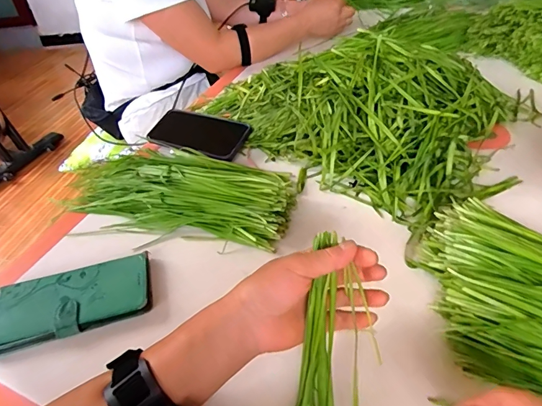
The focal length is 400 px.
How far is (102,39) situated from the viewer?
0.810 metres

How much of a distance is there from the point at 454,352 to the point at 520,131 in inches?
15.81

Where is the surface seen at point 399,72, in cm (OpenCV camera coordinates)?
(17.8, -18.2, 56.1)

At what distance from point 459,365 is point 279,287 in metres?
0.171

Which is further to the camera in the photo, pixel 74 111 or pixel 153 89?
pixel 74 111

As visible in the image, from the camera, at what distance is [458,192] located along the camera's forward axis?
20.13 inches

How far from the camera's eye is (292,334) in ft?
1.111

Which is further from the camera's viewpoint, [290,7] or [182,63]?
[290,7]

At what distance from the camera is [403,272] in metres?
0.439

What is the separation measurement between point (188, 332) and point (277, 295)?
2.98 inches

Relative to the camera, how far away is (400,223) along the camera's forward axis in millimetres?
489

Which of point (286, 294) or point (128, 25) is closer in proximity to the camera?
point (286, 294)

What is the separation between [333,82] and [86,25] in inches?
21.81

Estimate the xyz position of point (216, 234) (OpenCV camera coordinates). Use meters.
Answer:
(-0.068, 0.038, 0.492)

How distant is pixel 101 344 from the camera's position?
15.75 inches

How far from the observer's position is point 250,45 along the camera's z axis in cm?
85.0

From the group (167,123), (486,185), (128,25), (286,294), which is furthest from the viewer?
(128,25)

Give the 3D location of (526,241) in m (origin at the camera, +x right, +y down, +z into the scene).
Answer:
(0.247, 0.036, 0.410)

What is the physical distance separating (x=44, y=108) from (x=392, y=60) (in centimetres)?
216.6

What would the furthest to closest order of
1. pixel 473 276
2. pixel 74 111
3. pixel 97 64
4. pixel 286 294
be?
pixel 74 111
pixel 97 64
pixel 473 276
pixel 286 294

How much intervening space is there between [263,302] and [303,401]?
0.275ft

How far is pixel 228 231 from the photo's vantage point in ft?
1.577

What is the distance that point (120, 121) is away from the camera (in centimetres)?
97.8
